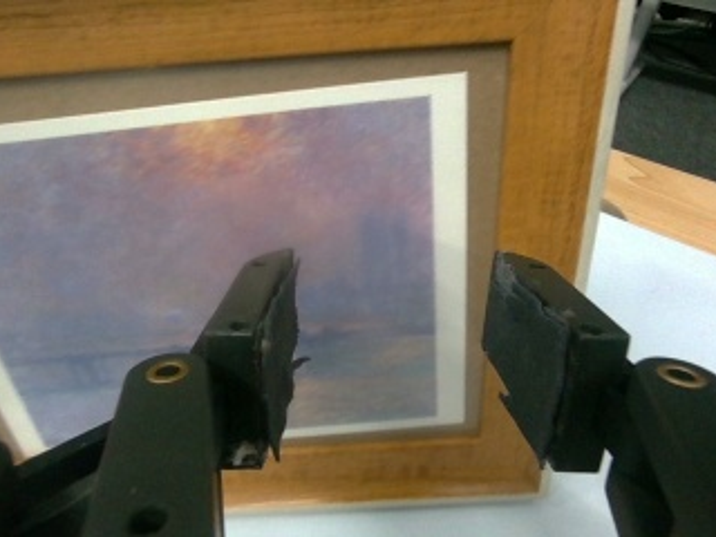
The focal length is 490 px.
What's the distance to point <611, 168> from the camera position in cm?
36.6
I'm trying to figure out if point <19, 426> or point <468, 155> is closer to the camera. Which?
point <468, 155>
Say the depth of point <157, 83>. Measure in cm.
12.1
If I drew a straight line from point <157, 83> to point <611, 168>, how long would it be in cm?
34.3
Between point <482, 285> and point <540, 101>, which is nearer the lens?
point <540, 101>
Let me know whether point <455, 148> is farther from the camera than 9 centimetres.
yes
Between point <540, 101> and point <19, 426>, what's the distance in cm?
20.3
